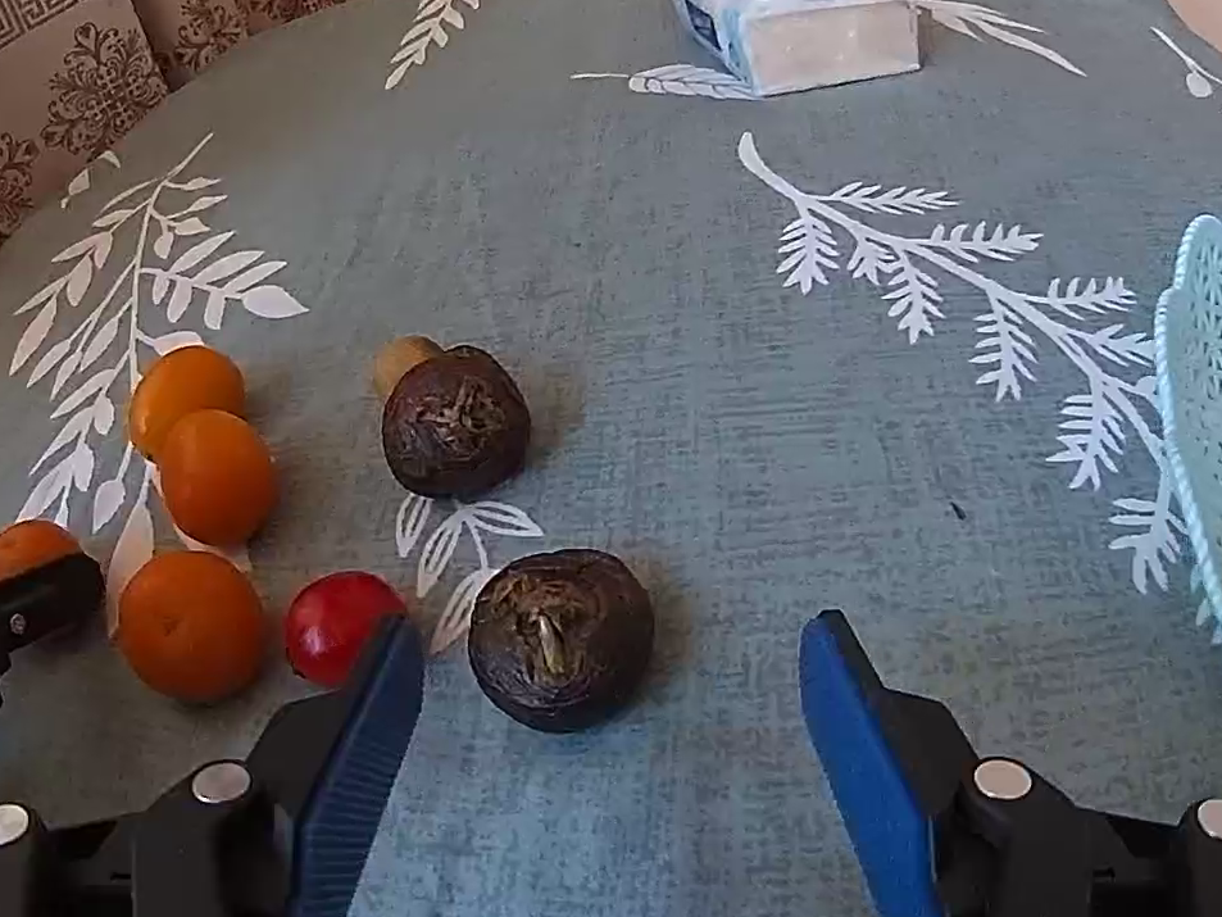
1. From the camera's perspective, is 'to the right of the tissue pack' a wrong description of where the dark brown fruit at (x=559, y=629) is? Format: JSON
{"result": "yes"}
2. Measuring how far the dark brown fruit at (x=559, y=629) is from the tissue pack, with the tape's end hooked on the tissue pack, which way does the tape run across the photo: left or right? Format: JSON
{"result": "left"}
3. Picture a shutter sliding up over the image from the bottom. Which gets covered first: the dark brown fruit at (x=559, y=629) or the tissue pack? Format: JSON
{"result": "the dark brown fruit"}
4. Which direction should the dark brown fruit at (x=559, y=629) be pushed, away from the camera or toward the camera, so it ends up the same distance from the lens as the tissue pack? Format: JSON
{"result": "away from the camera"}
5. In a camera coordinate system whose z axis points into the scene, would the dark brown fruit at (x=559, y=629) sit at a lower z than the tissue pack? Format: JSON
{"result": "yes"}
